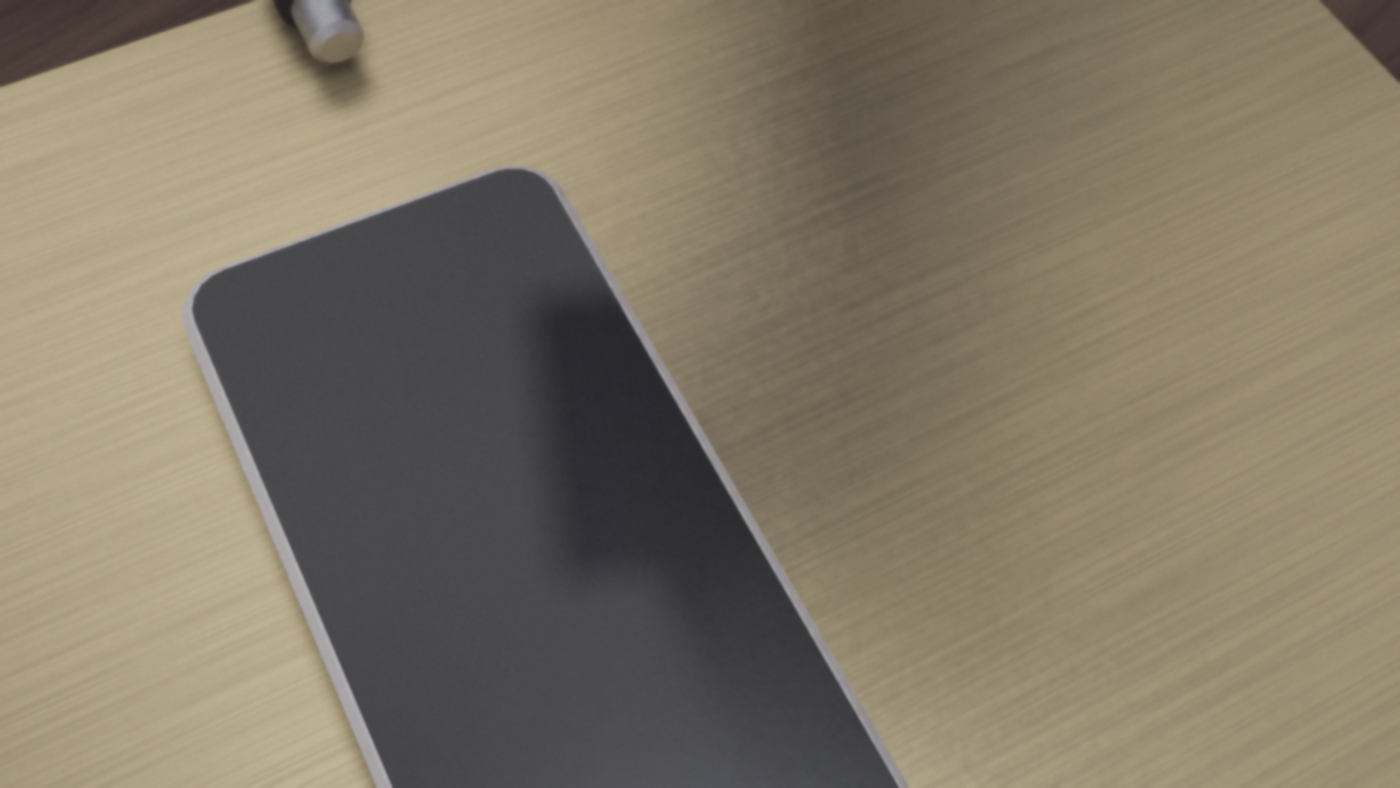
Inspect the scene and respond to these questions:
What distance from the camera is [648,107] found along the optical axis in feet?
1.097

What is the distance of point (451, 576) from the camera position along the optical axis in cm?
27.1

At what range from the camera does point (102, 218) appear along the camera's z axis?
0.315 meters

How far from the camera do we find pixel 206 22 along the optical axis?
34.1cm

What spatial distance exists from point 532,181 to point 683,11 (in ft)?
0.197

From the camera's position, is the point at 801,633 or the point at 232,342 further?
the point at 232,342

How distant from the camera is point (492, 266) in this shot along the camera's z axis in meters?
0.303

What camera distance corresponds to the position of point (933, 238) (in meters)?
0.321

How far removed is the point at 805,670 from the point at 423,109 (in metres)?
0.140

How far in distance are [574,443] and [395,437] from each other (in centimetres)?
3.0

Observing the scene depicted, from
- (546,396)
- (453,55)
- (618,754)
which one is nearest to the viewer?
(618,754)

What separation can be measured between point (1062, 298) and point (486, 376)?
0.109m

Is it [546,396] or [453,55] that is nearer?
[546,396]

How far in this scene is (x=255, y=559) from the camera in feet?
0.918

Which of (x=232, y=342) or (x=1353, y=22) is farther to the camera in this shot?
(x=1353, y=22)

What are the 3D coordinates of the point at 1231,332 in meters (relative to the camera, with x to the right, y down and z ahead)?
(0.100, -0.012, 0.312)

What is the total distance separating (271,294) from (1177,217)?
0.568 feet

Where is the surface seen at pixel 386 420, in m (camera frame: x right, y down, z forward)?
(-0.054, 0.005, 0.285)

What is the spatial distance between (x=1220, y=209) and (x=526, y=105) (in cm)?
13.9

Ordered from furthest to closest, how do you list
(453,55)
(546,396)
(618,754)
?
(453,55) > (546,396) > (618,754)

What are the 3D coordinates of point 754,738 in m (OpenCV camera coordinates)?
(0.008, 0.054, 0.259)

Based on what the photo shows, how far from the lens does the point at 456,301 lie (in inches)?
11.75

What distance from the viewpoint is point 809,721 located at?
261 mm
